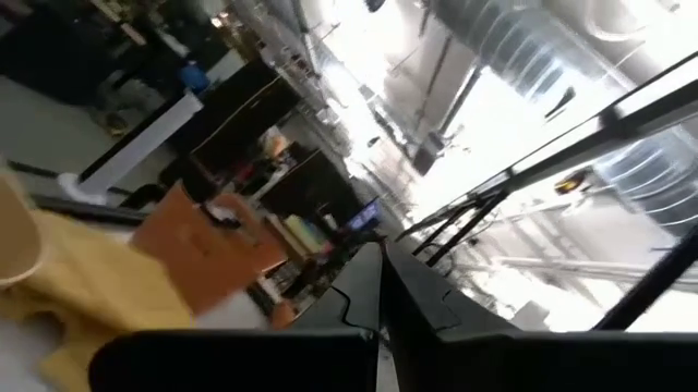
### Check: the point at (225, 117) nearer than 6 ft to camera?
Nope.

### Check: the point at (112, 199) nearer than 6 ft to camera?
Nope.

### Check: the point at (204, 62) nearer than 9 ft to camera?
Nope.

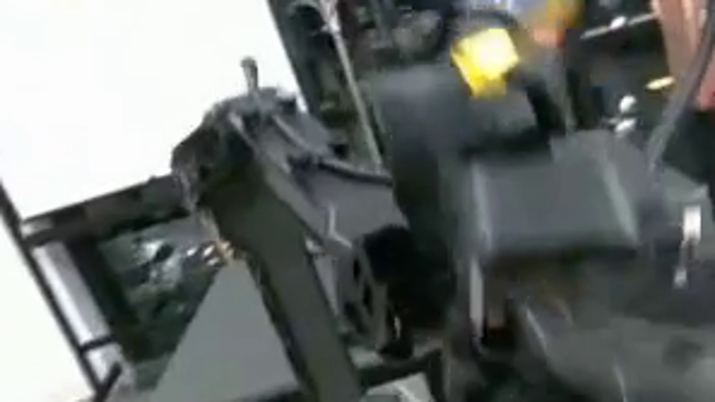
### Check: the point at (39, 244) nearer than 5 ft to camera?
Nope.

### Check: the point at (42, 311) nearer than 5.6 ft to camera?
Nope.

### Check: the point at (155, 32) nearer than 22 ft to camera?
Yep.

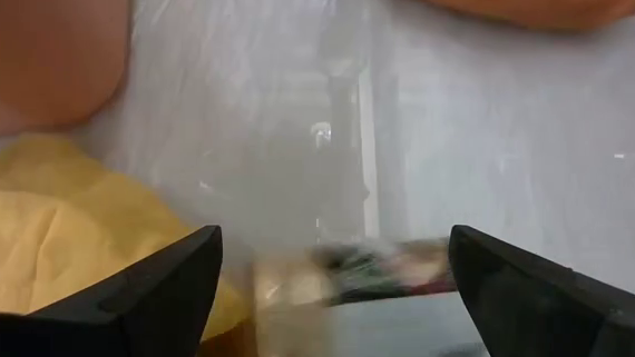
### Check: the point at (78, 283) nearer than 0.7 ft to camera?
Yep.

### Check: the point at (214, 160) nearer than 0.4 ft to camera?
Nope.

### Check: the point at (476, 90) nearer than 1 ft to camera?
Yep.

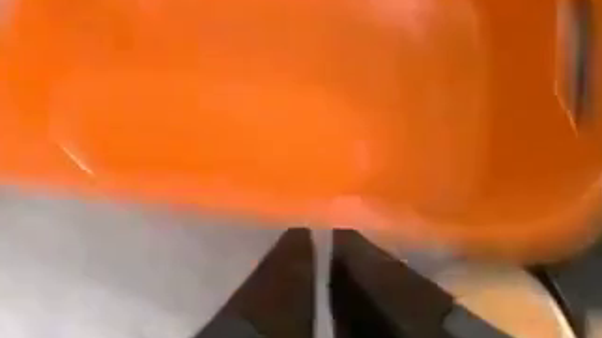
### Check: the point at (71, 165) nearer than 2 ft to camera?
Yep.

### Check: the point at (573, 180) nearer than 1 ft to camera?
Yep.

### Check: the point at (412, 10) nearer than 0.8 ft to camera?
Nope.

